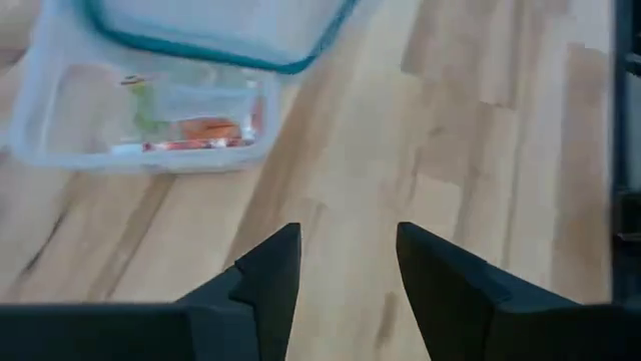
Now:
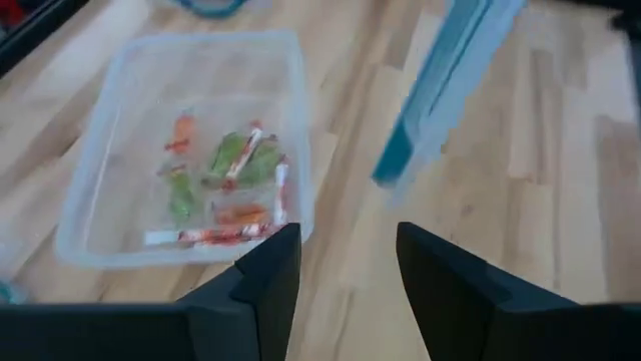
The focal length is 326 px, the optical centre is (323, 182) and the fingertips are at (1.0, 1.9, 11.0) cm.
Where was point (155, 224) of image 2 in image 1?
[120, 134]
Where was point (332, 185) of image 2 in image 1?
[302, 105]
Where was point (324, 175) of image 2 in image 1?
[294, 97]
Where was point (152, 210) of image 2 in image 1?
[117, 119]
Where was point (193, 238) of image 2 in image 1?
[160, 149]
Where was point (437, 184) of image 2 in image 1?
[408, 105]
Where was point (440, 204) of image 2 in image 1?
[410, 124]
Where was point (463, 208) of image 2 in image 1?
[432, 129]
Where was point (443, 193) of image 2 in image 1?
[413, 114]
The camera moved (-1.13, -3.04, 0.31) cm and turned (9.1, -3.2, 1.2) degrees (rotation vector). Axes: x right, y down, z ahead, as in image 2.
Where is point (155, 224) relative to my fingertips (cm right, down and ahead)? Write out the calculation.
In image 1: (120, 134)
Lens distortion: small
With the camera's turn undone = (120, 134) rotated by (-9.1, 3.2, -1.2) degrees = (146, 191)
Shift in y = 191 - 224 = -33 px
Pixels from centre = 191 - 182 = 9 px
Depth = (focal length · move down - pixels from centre · move ahead) / shift = (326 · (-3.04) - 9 · 0.31) / (-33) = (-991.04 - 2.79) / (-33) = -993.83 / (-33) = 30.1 cm
Right of the camera = (x - centre x) · depth / focal length = (155 - 323) · 30.1 / 326 = -15.5 cm
Down from the camera = (y - centre y) · depth / focal length = (224 - 182) · 30.1 / 326 = 3.9 cm
Offset = (right, down, depth) - fingertips = (-15.5, 3.9, 30.1) - (1.0, 1.9, 11.0) = (-16.5, 2.0, 19.1) cm
Would the fingertips close on that exact spot? no
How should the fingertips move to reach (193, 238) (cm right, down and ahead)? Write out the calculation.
In image 1: (160, 149)
Lens distortion: small
With the camera's turn undone = (160, 149) rotated by (-9.1, 3.2, -1.2) degrees = (182, 204)
Shift in y = 204 - 238 = -34 px
Pixels from centre = 204 - 182 = 22 px
Depth = (focal length · move down - pixels from centre · move ahead) / shift = (326 · (-3.04) - 22 · 0.31) / (-34) = (-991.04 - 6.82) / (-34) = -997.86 / (-34) = 29.3 cm
Right of the camera = (x - centre x) · depth / focal length = (193 - 323) · 29.3 / 326 = -11.7 cm
Down from the camera = (y - centre y) · depth / focal length = (238 - 182) · 29.3 / 326 = 5.0 cm
Offset = (right, down, depth) - fingertips = (-11.7, 5.0, 29.3) - (1.0, 1.9, 11.0) = (-12.7, 3.1, 18.3) cm
Would the fingertips close on that exact spot? no
